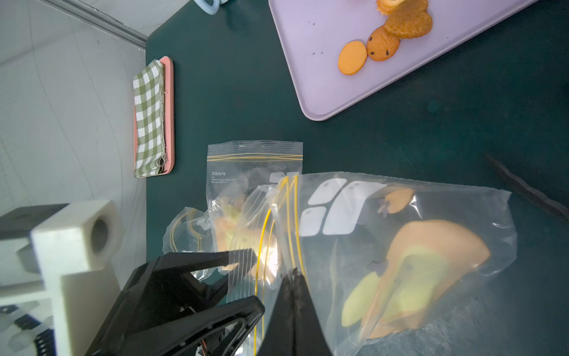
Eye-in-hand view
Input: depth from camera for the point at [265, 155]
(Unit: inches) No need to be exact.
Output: Approx. 14 in
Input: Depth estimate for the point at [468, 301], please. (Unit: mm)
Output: Approx. 216 mm
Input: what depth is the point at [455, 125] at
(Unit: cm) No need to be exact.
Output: Approx. 23 cm
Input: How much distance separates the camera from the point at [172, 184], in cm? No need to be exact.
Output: Approx. 55 cm
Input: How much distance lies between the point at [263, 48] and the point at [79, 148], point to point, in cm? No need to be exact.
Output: Approx. 58 cm
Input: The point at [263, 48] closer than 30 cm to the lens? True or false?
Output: False
